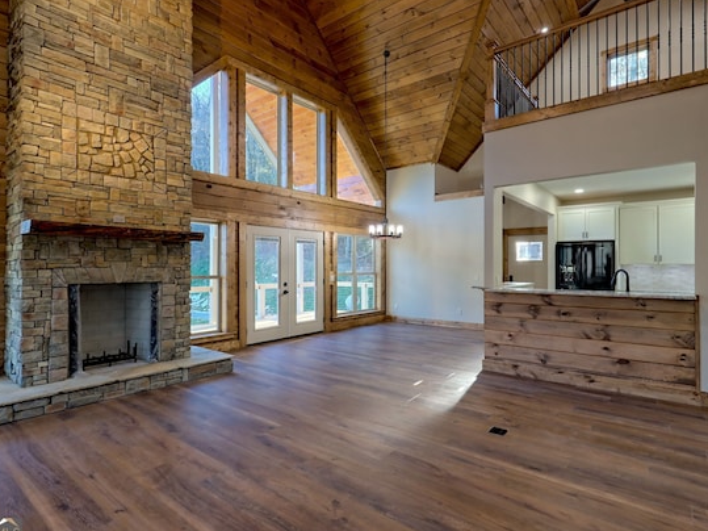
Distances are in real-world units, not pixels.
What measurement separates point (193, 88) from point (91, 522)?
579cm

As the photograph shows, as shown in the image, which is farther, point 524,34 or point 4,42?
point 524,34

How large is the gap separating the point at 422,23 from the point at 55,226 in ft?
20.1

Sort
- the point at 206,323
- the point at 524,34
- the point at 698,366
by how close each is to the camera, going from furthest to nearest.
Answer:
the point at 524,34 → the point at 206,323 → the point at 698,366

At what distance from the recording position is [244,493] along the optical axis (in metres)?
2.38

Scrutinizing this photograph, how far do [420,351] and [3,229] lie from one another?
17.6 ft

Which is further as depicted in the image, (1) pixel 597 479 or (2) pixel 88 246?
(2) pixel 88 246

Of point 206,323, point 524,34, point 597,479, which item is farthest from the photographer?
point 524,34

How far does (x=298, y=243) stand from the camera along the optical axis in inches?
294

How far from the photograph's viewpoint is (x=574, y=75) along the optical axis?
8.45m

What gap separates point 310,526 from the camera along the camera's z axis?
2.08 meters

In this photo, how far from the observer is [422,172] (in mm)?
8893

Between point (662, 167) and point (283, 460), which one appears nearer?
point (283, 460)

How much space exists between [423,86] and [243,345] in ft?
18.7

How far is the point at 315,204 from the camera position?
7.72 m

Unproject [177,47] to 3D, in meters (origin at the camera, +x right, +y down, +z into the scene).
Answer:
(-2.17, -2.68, 4.94)

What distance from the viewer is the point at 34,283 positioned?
393cm

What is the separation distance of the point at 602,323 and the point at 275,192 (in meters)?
5.22

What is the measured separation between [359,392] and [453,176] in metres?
6.50

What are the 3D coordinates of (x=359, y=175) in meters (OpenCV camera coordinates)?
(0.12, -2.06, 9.11)

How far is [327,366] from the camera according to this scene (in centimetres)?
530

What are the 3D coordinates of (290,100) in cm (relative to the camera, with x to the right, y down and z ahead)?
(-115, -302, 732)

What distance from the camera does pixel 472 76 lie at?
7.31 m
